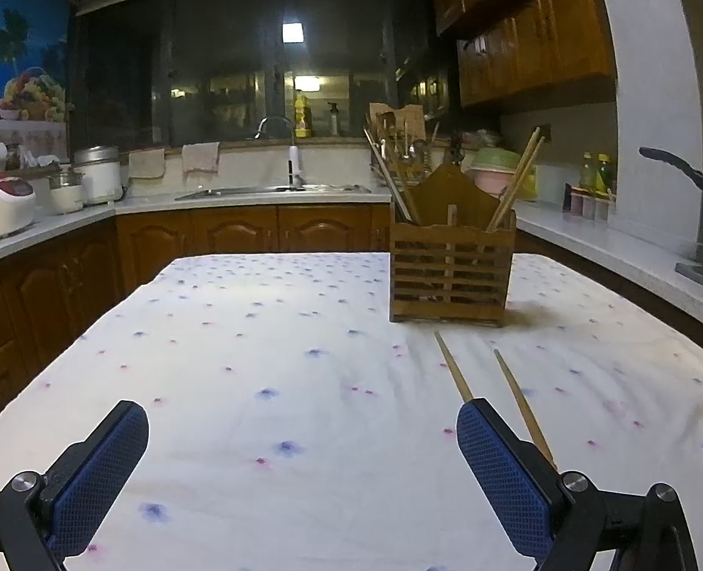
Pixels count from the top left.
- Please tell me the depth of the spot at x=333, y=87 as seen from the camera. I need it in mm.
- 1911 millimeters
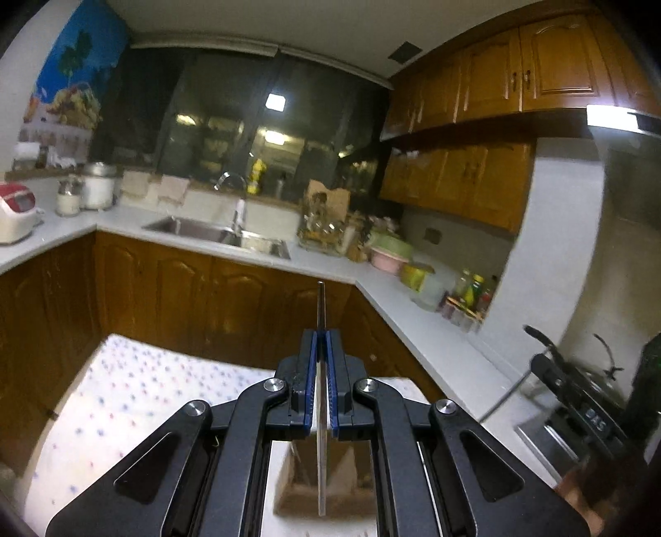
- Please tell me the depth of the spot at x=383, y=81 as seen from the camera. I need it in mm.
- 1566 millimeters
